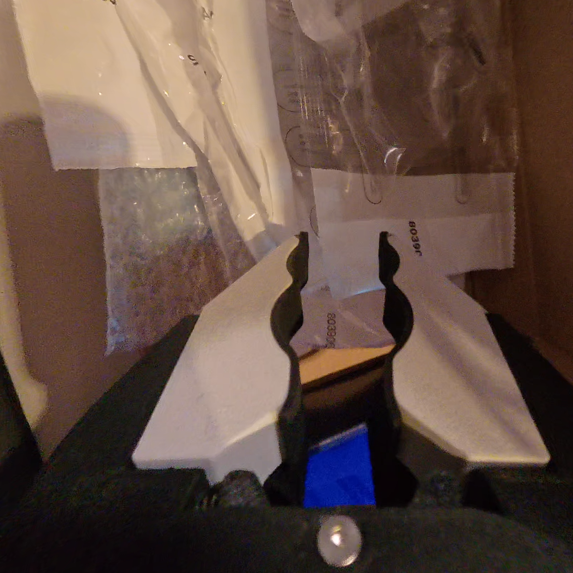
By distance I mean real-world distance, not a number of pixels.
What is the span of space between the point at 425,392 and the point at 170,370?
0.051 metres

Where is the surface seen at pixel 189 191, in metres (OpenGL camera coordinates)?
(-0.040, 0.042, -0.176)

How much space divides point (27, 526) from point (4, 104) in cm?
19.0

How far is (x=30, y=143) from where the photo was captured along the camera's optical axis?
192 mm

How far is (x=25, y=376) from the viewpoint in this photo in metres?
0.200

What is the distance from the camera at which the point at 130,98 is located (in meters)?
0.153

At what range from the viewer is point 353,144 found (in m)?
0.175

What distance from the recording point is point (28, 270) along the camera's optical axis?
19.6cm

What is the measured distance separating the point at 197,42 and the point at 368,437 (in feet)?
0.680

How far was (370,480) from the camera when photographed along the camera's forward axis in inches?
7.53

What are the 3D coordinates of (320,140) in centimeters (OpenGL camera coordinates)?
(1.7, 6.6, -17.0)

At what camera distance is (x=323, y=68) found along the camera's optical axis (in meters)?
0.167

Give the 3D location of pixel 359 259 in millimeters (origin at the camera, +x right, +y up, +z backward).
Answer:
(36, 13, -178)

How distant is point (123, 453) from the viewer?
0.069 meters

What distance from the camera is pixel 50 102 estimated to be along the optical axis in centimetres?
14.0

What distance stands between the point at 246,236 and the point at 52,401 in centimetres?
12.4
